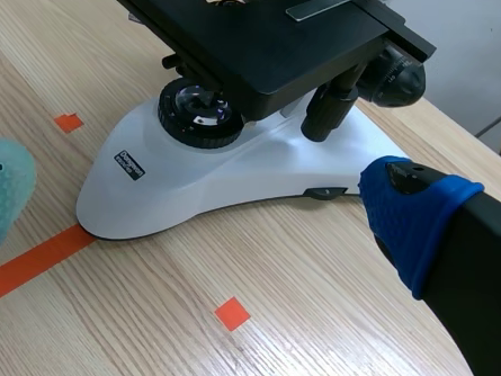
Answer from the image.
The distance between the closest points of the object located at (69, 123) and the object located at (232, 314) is 19.6 cm.
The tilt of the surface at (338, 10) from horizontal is 1°.
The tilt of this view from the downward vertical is 40°.
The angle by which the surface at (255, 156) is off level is 42°.
